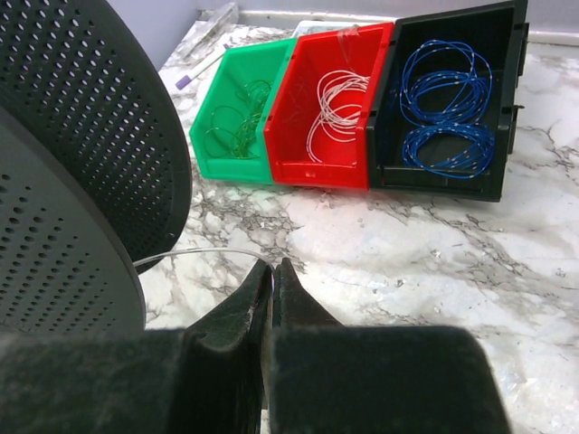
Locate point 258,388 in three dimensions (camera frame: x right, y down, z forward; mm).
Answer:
(-6, 31, 65)

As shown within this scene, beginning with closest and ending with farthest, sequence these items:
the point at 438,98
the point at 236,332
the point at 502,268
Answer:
the point at 236,332, the point at 502,268, the point at 438,98

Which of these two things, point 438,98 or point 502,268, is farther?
point 438,98

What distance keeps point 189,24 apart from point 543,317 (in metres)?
0.857

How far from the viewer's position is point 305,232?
1.372 feet

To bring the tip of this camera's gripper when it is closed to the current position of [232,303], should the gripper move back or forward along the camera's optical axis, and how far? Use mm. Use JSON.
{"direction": "back", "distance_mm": 55}

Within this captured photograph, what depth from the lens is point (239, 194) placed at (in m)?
0.492

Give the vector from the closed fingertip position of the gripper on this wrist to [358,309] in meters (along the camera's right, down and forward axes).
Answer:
(0.072, 0.071, 0.205)

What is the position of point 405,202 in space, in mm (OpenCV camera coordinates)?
(120, -18, 376)

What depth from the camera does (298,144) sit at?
1.467 feet

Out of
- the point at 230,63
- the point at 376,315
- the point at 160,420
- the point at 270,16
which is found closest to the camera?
the point at 160,420

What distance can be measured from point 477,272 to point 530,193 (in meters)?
0.089

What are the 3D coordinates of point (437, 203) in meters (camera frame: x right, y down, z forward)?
(0.148, -0.016, 0.360)

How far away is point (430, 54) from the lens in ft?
1.255

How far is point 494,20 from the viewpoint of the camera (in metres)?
0.332

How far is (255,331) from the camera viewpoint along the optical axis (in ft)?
0.247

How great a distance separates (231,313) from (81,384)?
0.189 ft

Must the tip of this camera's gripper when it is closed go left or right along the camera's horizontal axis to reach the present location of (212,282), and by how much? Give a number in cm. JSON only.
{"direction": "left", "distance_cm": 9.6}

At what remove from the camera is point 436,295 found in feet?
1.072

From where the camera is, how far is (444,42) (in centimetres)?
36.3

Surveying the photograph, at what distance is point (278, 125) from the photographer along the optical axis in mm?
409

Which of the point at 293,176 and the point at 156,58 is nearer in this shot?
the point at 293,176

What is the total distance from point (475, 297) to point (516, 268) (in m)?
0.043

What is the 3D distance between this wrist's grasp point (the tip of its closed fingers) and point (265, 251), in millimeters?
287

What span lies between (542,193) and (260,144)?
0.947 feet

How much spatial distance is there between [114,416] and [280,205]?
1.391 feet

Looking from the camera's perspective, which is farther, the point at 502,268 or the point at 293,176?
the point at 293,176
